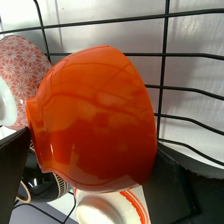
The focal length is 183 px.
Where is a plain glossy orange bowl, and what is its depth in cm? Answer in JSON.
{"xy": [95, 117], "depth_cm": 9.2}
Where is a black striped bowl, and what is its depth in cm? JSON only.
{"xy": [41, 184], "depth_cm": 22.3}
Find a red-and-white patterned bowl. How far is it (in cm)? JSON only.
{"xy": [6, 79], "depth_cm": 17.5}
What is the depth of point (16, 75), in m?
0.176
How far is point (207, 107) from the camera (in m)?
0.156
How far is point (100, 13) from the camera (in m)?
0.171
